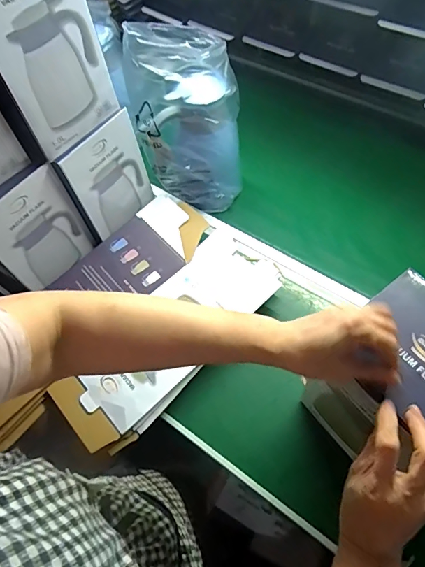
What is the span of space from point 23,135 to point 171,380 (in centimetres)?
42.7

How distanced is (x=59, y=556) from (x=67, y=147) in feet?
1.773

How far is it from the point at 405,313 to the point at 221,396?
1.145ft

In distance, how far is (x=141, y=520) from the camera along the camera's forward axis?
0.436 metres

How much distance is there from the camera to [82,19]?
0.524 m

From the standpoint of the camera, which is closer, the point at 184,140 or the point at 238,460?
the point at 238,460

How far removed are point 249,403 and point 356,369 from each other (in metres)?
0.329

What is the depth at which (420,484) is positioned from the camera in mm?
326

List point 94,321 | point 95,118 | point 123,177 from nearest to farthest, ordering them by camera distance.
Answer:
point 94,321, point 95,118, point 123,177

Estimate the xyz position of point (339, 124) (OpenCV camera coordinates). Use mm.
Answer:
(307, -385, 942)

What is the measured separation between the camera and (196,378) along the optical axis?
26.92 inches

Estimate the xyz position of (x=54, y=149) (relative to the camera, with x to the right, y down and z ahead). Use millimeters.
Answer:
(-237, -201, 599)

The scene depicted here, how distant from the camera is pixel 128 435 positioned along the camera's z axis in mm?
631

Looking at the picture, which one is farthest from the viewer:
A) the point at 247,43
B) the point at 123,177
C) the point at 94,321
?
the point at 247,43

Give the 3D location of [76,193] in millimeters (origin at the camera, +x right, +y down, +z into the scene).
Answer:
(-232, -155, 687)

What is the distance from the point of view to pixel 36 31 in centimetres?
48.4

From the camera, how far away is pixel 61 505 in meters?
0.288

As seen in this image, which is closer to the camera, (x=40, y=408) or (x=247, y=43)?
(x=40, y=408)

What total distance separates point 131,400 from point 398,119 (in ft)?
2.791

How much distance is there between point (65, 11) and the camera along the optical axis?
498mm

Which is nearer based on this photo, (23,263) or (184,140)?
(23,263)

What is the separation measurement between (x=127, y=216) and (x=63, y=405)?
366 millimetres

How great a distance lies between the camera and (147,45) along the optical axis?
0.619 meters
